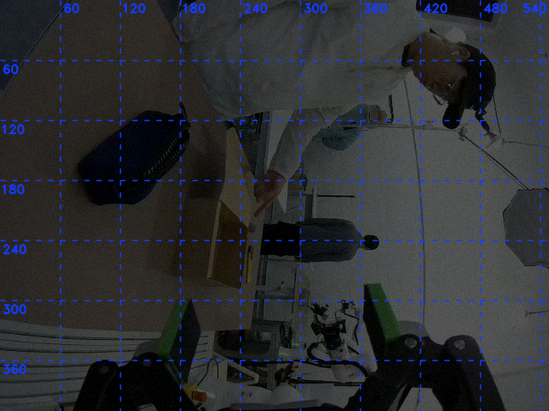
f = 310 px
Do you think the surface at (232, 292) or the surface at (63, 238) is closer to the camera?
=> the surface at (63, 238)
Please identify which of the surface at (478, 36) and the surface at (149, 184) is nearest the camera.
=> the surface at (149, 184)
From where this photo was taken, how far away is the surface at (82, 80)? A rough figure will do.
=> 355 millimeters
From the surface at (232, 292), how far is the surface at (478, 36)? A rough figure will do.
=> 6586 millimeters
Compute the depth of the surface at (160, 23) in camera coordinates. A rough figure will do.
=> 518 millimeters
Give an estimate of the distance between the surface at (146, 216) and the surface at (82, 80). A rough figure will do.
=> 277 millimeters
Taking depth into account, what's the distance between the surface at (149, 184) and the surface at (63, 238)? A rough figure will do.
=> 145 millimeters
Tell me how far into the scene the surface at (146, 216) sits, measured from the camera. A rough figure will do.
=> 549 millimeters
